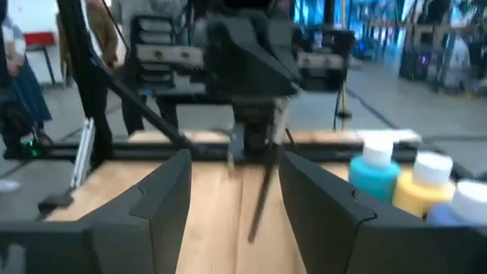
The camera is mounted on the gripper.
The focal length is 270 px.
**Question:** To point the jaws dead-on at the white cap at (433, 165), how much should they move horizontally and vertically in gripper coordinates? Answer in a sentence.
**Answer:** Shift 18.9 cm right and 5.9 cm down.

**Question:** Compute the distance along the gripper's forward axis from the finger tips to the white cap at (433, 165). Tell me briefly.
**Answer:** 12.6 cm ahead.

